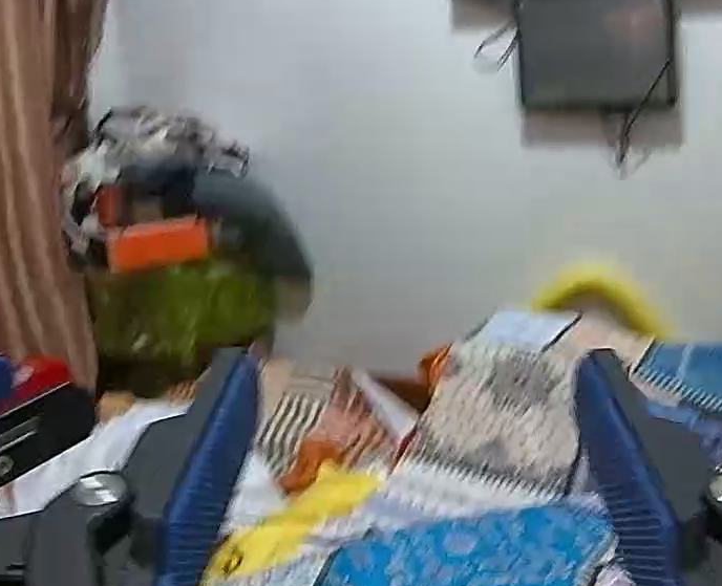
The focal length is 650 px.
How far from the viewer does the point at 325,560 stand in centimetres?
56.0

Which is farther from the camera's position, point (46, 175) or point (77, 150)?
point (77, 150)

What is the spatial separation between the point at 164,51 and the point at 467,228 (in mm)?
1253

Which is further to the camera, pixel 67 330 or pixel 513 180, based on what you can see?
pixel 67 330

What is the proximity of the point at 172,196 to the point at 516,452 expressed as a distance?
1.283 metres

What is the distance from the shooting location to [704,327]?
4.951 feet

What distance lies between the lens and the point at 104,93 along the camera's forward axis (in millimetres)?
2209

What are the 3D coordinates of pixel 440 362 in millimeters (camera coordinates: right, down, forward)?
(116, 104, 957)

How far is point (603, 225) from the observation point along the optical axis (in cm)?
156.7

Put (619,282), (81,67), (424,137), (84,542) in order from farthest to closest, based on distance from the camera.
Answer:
(81,67) → (424,137) → (619,282) → (84,542)

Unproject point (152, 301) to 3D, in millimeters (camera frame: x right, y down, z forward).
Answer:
(-582, 34, 1756)

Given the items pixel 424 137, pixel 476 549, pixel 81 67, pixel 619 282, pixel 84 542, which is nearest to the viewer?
pixel 84 542

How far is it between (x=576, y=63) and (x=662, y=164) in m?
0.330

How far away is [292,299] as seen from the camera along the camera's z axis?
2110 millimetres

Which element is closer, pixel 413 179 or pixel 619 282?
pixel 619 282

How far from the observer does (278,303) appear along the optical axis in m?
2.133

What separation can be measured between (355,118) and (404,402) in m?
0.912

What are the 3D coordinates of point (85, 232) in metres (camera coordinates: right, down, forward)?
(-0.819, -0.160, 1.801)

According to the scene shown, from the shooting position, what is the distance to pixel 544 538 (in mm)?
586

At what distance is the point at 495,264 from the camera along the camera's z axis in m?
1.745

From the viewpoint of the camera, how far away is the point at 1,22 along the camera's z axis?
1.691 metres

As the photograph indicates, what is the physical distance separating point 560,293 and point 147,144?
4.106ft

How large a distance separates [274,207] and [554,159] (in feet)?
2.629
